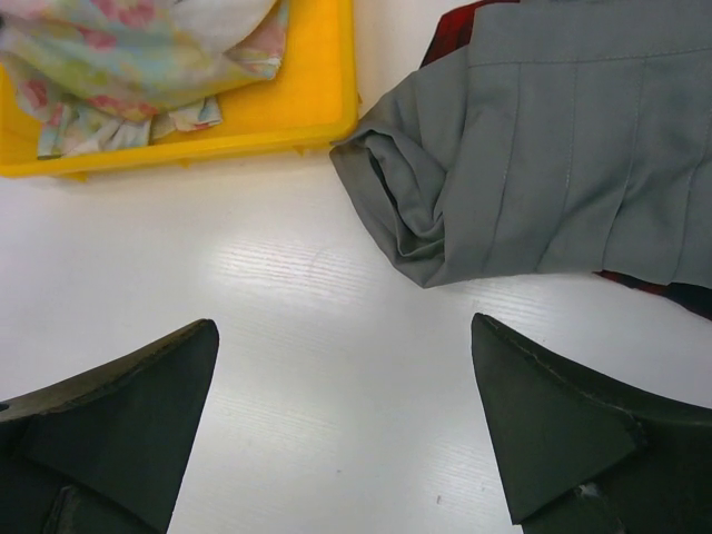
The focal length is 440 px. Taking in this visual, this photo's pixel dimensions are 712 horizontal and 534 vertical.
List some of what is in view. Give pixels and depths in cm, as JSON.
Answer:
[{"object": "grey skirt", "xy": [556, 145], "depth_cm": 28.6}, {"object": "plaid skirt", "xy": [451, 28], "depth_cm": 39.4}]

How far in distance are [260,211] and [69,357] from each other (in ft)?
0.86

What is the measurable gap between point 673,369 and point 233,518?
41.1 centimetres

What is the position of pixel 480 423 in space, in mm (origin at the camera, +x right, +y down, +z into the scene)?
(105, 132, 379)

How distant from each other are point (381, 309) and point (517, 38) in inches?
9.41

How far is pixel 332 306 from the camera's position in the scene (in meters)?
0.42

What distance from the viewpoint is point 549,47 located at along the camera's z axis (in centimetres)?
28.6

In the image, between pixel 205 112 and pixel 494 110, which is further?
pixel 205 112

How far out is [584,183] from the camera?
0.29m

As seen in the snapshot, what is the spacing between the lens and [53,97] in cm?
43.9

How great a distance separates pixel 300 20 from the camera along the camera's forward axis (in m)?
0.45

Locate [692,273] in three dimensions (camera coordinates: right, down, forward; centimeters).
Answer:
(22.1, 0.2, 28.8)

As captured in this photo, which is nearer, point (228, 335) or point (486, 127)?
point (486, 127)

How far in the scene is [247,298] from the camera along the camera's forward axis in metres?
0.43

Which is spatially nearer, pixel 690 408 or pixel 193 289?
pixel 690 408

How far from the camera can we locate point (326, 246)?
0.42 meters

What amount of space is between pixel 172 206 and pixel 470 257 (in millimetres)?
319

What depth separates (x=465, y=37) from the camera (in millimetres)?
386
